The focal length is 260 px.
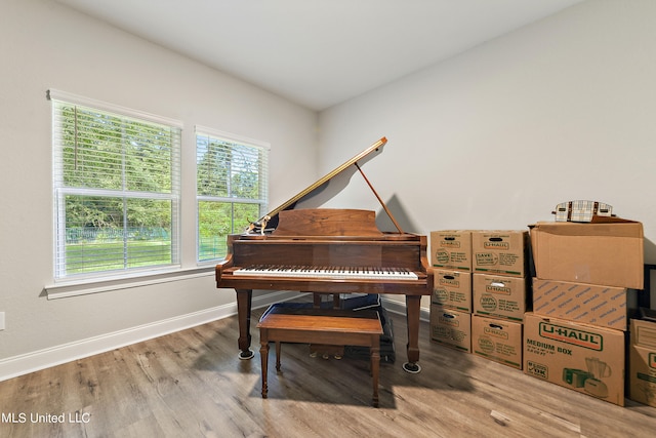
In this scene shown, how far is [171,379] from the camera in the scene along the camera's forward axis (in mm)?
1741

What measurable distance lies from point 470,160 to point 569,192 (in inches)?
31.2

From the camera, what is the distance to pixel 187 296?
8.55 feet

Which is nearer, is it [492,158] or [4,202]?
[4,202]

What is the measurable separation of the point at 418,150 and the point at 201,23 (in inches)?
93.3

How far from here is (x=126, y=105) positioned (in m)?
2.26

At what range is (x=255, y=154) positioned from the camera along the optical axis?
127 inches

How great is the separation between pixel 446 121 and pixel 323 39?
4.79 ft

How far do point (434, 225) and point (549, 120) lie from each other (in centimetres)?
129

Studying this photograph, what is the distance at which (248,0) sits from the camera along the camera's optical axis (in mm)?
1938

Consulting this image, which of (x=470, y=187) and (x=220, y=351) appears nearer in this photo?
(x=220, y=351)

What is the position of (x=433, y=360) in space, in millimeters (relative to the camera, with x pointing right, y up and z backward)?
(802, -1080, -1969)

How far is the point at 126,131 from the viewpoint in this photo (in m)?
2.29

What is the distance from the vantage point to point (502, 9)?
6.68ft

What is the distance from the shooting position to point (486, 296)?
2.00 m

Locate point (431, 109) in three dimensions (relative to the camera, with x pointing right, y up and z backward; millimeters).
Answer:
(1115, 1187, -2791)

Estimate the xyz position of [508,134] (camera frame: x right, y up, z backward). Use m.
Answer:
(1.63, 0.75, -2.32)

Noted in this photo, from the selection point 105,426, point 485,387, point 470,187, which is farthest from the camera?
point 470,187

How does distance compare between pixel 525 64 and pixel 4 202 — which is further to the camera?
pixel 525 64

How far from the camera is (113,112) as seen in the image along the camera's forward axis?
219 centimetres

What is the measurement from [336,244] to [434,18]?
2.03 metres

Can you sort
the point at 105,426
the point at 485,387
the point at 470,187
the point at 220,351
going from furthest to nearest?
the point at 470,187 → the point at 220,351 → the point at 485,387 → the point at 105,426

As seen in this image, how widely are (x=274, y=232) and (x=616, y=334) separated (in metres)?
2.25
